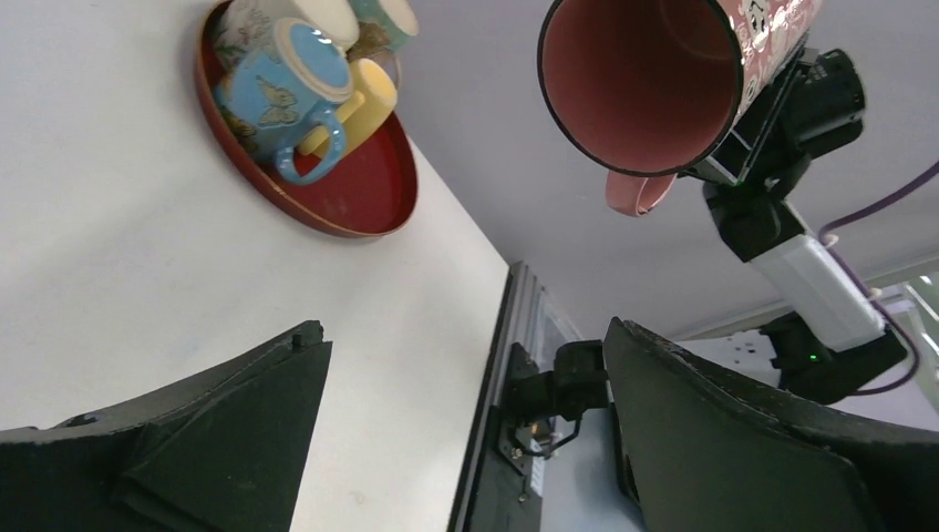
**Question:** For a grab at the centre of this view, which way would the grab be too far relative to the blue mug located at (281, 93), right or left?
**Answer:** right

**Question:** Which edge of the image, right or left, is the yellow mug located at (363, 113) closer to than the gripper is?
**Answer:** left

